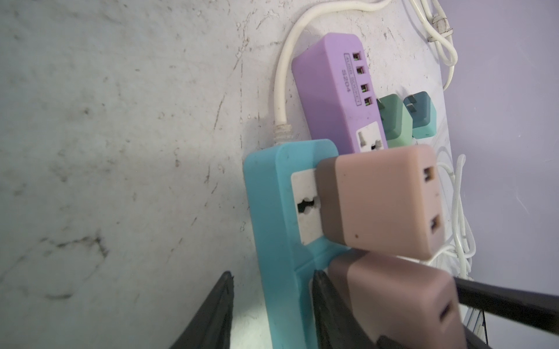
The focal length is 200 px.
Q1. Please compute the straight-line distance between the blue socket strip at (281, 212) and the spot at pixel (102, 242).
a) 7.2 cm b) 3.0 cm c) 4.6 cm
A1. a)

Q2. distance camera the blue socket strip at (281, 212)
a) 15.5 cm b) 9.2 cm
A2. b)

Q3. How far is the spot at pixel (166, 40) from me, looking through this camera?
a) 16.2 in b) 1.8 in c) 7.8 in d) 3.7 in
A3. d)

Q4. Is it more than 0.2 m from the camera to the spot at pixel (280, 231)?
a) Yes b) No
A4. b)

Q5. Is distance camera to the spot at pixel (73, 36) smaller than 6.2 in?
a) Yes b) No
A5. a)

